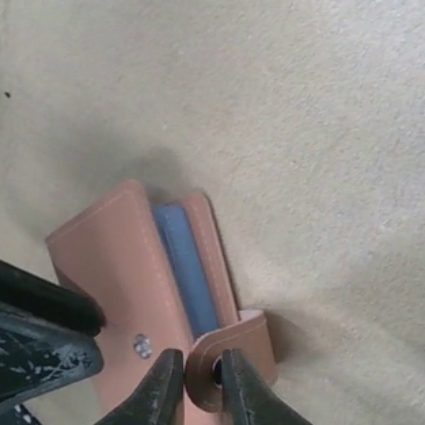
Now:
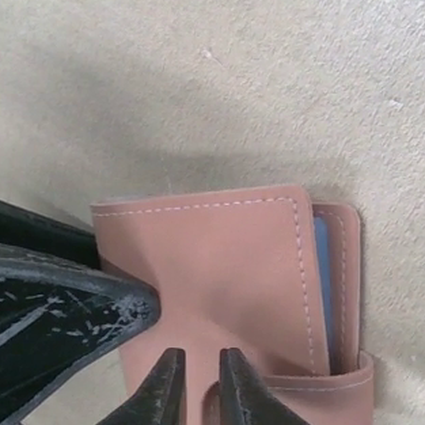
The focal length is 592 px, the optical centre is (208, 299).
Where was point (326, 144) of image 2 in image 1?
[248, 197]
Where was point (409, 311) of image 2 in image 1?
[318, 339]
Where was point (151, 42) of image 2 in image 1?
[126, 117]
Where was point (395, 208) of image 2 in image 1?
[301, 250]
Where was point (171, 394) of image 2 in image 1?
on the gripper
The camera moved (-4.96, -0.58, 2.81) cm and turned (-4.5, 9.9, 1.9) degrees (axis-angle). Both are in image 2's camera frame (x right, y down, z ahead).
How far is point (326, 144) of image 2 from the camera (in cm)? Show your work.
Same point in image 1: (248, 197)
Lens distortion: small
Without the rotation = (248, 197) rotated by (4.5, -9.9, -1.9) degrees = (141, 148)
Disparity in x = 141 - 326 = -185 px
Pixels from centre = 141 - 208 = -67 px
Depth = (focal length · move right - pixels from centre · move ahead) / disparity = (592 · (-4.96) - (-67) · 2.81) / (-185) = (-2936.32 - (-188.27)) / (-185) = -2748.05 / (-185) = 14.9 cm
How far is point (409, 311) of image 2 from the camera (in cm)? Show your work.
Same point in image 1: (318, 339)
Lens distortion: small
Without the rotation = (318, 339) rotated by (4.5, -9.9, -1.9) degrees = (215, 290)
Disparity in x = 215 - 409 = -194 px
Pixels from centre = 215 - 208 = 7 px
Depth = (focal length · move right - pixels from centre · move ahead) / disparity = (592 · (-4.96) - 7 · 2.81) / (-194) = (-2936.32 - 19.67) / (-194) = -2955.99 / (-194) = 15.2 cm
